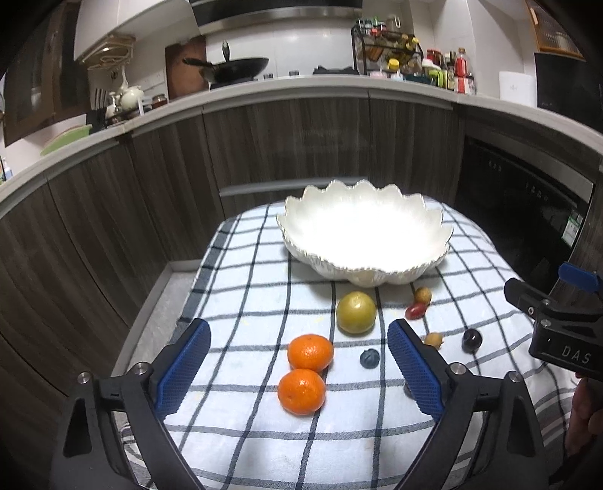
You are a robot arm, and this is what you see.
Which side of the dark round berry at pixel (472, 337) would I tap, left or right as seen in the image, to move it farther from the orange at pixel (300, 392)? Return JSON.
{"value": "left"}

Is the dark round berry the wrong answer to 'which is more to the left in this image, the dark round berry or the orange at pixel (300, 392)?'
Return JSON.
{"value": "yes"}

